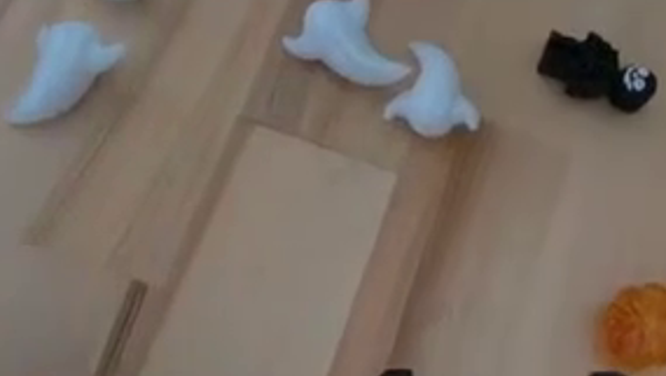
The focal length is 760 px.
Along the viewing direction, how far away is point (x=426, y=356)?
7.7 in.

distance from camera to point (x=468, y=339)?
7.7 in.

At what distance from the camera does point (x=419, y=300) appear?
7.9 in.

